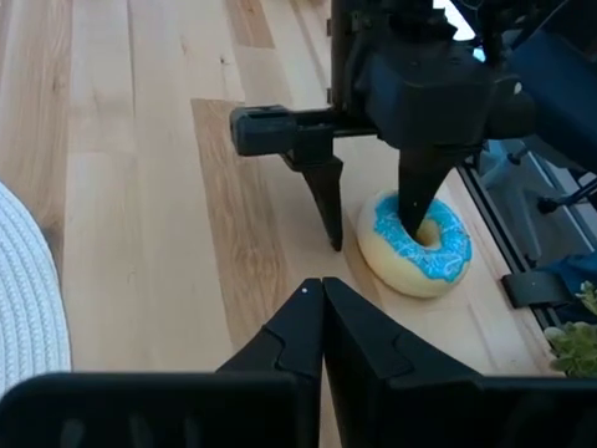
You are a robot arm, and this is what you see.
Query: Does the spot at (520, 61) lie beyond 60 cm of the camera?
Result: Yes.
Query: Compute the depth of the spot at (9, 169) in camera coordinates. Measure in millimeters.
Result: 243 mm.
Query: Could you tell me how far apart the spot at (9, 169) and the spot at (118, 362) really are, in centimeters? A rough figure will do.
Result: 14 cm.
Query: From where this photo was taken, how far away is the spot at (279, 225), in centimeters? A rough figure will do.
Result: 28 cm.
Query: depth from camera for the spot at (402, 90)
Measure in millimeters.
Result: 189 mm.
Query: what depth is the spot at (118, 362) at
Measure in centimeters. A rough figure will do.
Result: 21 cm.
